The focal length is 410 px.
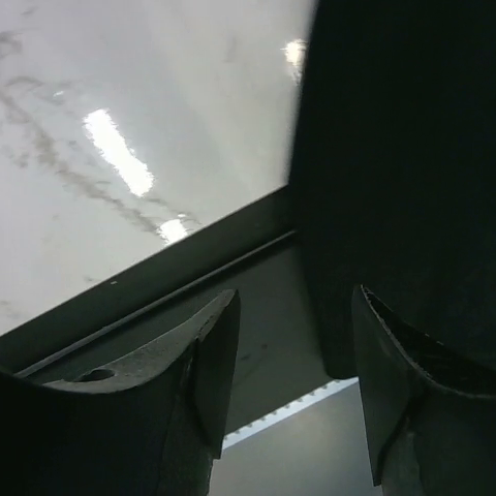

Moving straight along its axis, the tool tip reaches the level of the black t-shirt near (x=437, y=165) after 12.2 centimetres.
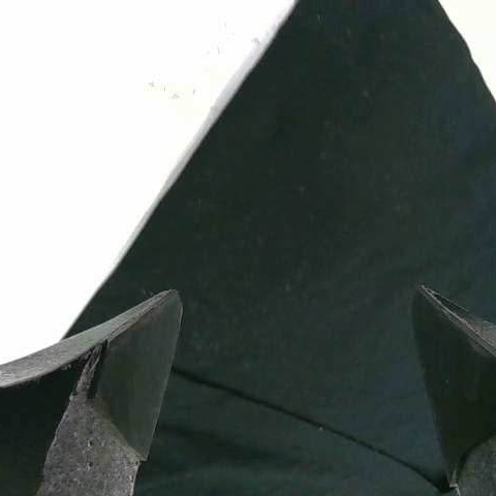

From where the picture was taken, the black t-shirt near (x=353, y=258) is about 25.7 centimetres away.
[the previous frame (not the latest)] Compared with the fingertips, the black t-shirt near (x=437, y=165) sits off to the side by 9.0 centimetres to the right.
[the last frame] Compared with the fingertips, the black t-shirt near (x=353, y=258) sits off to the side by 3.7 centimetres to the right.
